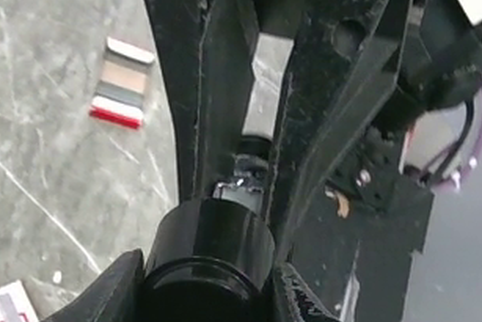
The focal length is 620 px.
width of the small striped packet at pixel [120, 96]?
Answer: 0.036 m
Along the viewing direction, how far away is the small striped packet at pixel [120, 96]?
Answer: 0.469 m
